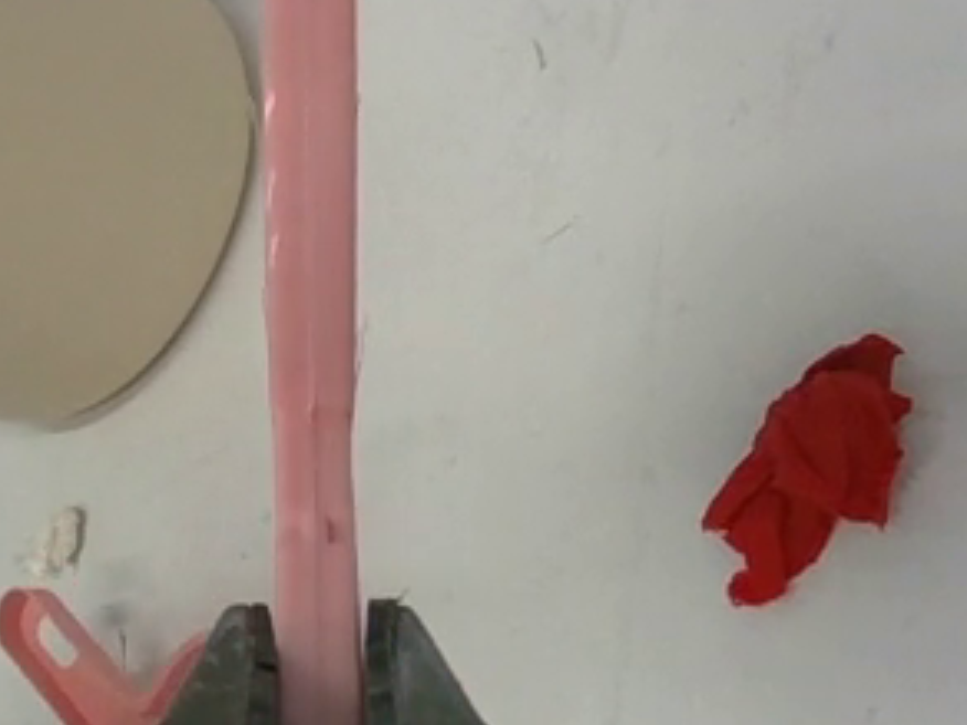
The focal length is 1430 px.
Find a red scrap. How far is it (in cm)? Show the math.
Location: (809, 465)
Edge pixels: (720, 535), (909, 400)
Size in pixels = √((909 − 720)² + (535 − 400)²) = 232 px
True size ≈ 5.8 cm
Distance = focal length × true size / size in pixels = 1430 × 5.8 / 232 = 35.8 cm
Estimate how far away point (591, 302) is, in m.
0.433
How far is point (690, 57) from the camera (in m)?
0.433
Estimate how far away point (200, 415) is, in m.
0.554
